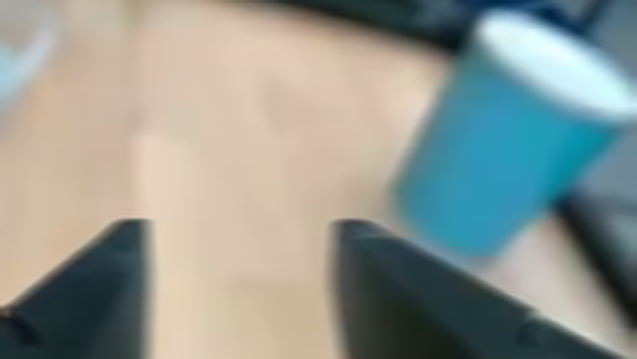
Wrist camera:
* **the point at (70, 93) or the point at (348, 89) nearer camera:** the point at (70, 93)
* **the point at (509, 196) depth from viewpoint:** 17.9in
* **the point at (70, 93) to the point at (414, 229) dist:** 8.7in
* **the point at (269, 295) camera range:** 15.4in
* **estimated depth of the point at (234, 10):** 23.9in
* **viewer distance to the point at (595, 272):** 21.1in
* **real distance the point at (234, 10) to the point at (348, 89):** 4.4in
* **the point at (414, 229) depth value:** 19.1in
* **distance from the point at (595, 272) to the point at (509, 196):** 4.7in
